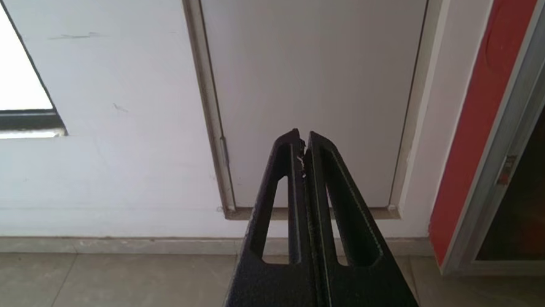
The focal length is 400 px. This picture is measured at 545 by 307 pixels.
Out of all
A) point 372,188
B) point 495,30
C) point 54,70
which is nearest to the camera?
point 495,30

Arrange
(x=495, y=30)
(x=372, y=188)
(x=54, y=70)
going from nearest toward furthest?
(x=495, y=30) → (x=54, y=70) → (x=372, y=188)

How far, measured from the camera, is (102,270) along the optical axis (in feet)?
4.43

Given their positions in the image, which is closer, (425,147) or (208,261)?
(425,147)

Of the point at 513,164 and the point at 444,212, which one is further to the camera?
the point at 444,212

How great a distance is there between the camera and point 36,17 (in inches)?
34.88

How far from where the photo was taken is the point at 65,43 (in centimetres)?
92.1

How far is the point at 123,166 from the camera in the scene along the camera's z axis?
115.8 cm

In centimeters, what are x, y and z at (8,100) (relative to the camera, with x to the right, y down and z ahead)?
(-74.5, -15.0, 111.3)

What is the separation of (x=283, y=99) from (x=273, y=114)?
0.06 metres

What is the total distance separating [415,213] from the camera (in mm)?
1225

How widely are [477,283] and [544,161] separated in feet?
1.78

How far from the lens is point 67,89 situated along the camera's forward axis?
3.280ft

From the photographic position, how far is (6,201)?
1.28 m

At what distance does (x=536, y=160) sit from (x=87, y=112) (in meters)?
1.07

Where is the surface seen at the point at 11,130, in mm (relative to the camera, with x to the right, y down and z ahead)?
(-742, -65, 1120)

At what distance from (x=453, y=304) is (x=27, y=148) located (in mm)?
1333

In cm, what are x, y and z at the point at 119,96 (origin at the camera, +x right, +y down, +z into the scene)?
(-38.7, -14.5, 100.6)

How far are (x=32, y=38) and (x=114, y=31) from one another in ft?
0.65

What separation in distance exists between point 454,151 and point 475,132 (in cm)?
12.6

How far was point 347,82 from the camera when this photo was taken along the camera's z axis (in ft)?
3.26

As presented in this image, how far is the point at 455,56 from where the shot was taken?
90.3 centimetres

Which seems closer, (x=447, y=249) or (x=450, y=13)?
(x=450, y=13)
